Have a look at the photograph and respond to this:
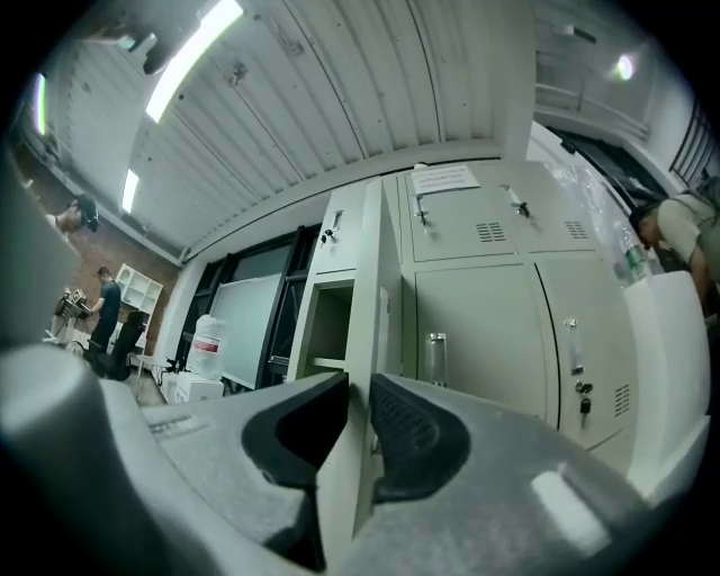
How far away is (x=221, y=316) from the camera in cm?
200.6

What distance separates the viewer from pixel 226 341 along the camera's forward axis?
45.34 inches

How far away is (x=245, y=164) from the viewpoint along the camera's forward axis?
1.464 metres

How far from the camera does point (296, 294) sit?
164.0 centimetres

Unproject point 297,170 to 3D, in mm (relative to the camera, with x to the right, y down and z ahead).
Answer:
(-685, -1293, 1590)

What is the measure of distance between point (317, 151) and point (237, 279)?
2.151 m

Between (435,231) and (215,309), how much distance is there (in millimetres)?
3018

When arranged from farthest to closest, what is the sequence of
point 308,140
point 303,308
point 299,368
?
1. point 308,140
2. point 303,308
3. point 299,368

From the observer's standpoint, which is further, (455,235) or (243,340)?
(243,340)

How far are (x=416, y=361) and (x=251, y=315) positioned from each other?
1.981 meters

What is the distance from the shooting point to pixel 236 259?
258.7 cm

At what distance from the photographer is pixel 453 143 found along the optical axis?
115.4 centimetres

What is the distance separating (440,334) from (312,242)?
2.013 metres

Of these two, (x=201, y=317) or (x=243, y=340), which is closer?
(x=201, y=317)

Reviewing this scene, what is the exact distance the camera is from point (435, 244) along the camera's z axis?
41.6 cm

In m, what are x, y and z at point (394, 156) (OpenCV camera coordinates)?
(0.320, -1.223, 1.340)

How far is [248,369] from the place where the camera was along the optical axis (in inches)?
57.25

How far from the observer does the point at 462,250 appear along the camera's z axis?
15.02 inches

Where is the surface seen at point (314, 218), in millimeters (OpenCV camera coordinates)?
(-534, -814, 1880)

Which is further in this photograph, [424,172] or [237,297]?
[237,297]

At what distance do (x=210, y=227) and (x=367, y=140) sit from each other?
296.6 centimetres

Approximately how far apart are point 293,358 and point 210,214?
310.8 cm

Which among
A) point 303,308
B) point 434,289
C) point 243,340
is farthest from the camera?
point 243,340
